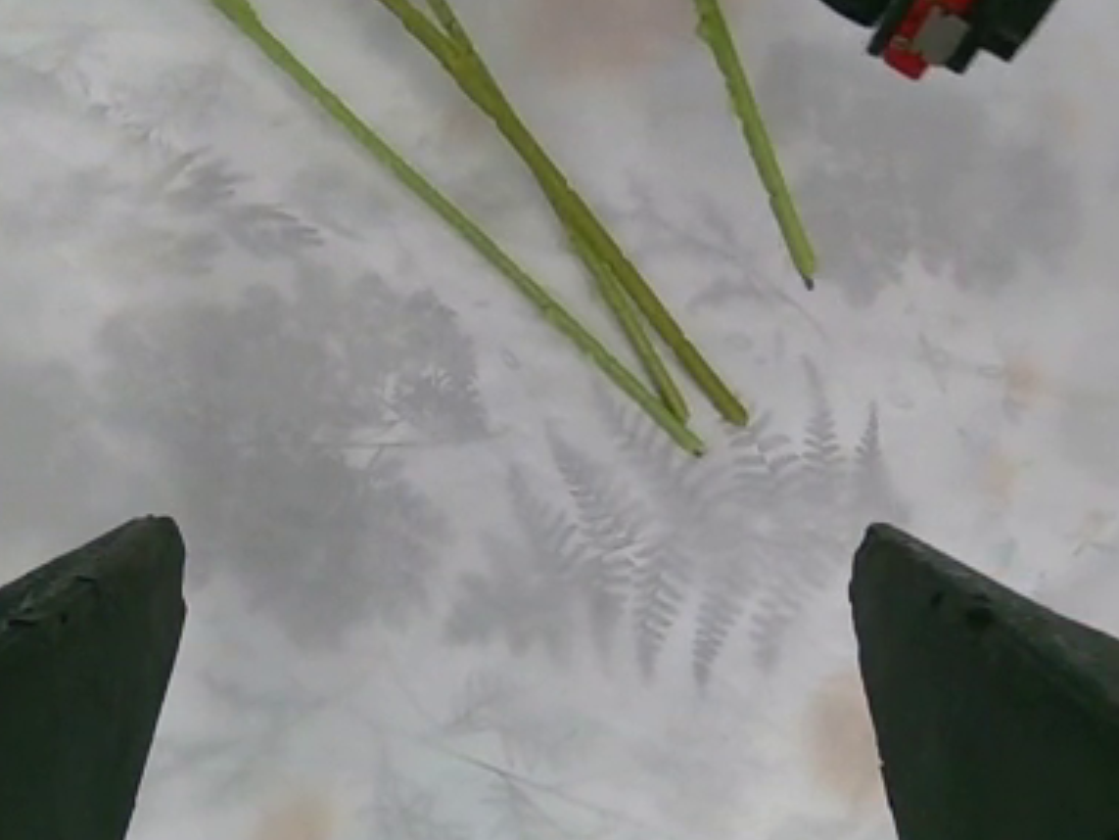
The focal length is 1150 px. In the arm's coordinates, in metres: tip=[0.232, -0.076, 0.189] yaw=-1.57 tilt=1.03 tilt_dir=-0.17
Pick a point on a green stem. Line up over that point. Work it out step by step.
Green stem: at (738, 83)
Going straight down, the gripper lands at: (341, 547)
Offset right in the image ≈ 0.119 m
Offset up in the image ≈ 0.147 m
Image right, in the arm's axes = (cos(yaw), sin(yaw)) = (cos(-1.57), sin(-1.57)) = (0.001, -1.000)
Image up, in the arm's axes = (-sin(yaw), cos(yaw)) = (1.000, 0.001)
Move = offset right * image right + offset up * image up = 0.119 * (0.001, -1.000) + 0.147 * (1.000, 0.001) = (0.147, -0.119) m
Target = tip + move = (0.232, -0.076) + (0.147, -0.119) = (0.379, -0.195) m
Length of the move = sqrt(0.147^2 + (-0.119)^2) = 0.189 m
Lined up before moving (within 0.02 m)? 0.189 >= 0.02, so no
